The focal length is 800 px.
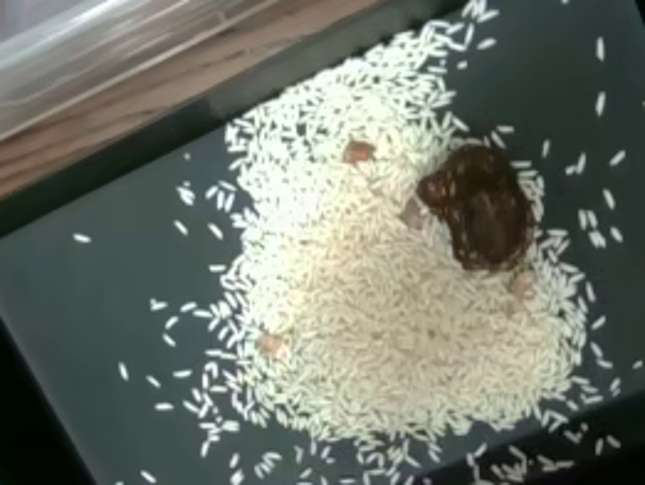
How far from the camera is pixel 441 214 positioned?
27.0 centimetres

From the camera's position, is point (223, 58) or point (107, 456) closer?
point (223, 58)

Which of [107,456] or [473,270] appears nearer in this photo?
[473,270]

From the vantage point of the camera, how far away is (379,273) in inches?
11.13

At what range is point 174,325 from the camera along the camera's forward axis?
295 mm

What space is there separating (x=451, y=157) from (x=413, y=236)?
0.029 m

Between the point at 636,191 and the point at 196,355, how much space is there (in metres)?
0.165

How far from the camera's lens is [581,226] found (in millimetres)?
280

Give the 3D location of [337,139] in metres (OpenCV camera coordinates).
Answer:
(0.005, -0.034, 0.278)

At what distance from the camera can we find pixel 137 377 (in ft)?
0.984

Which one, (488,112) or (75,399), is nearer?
(488,112)

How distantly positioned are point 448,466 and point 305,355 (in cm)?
6.9

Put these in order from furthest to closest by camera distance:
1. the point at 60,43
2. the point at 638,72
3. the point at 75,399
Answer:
the point at 75,399, the point at 638,72, the point at 60,43

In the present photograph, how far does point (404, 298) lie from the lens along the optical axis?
28.3cm

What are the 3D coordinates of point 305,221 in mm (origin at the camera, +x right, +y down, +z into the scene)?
(-6, -7, 284)

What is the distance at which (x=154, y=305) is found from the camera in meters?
0.294

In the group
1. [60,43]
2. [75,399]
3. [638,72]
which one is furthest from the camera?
[75,399]

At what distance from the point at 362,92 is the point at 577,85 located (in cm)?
7.0

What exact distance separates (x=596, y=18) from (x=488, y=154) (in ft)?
0.179

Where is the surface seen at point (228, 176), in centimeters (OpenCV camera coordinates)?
(-3.3, -2.3, 28.4)

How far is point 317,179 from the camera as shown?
0.281 meters

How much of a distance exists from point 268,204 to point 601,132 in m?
0.114

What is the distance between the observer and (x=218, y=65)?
0.915ft
